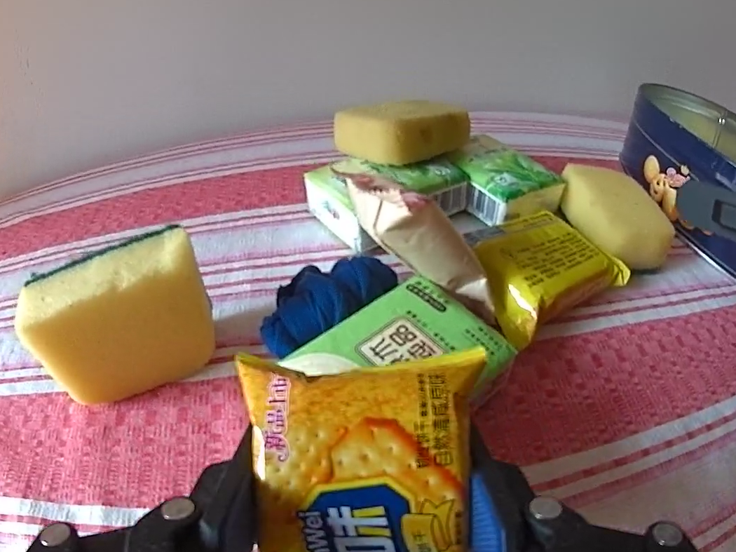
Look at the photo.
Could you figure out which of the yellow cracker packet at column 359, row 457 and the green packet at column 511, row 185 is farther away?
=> green packet
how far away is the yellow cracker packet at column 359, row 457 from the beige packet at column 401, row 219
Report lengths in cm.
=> 7.4
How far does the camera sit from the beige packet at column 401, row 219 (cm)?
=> 13.1
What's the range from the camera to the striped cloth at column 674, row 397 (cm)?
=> 14.4
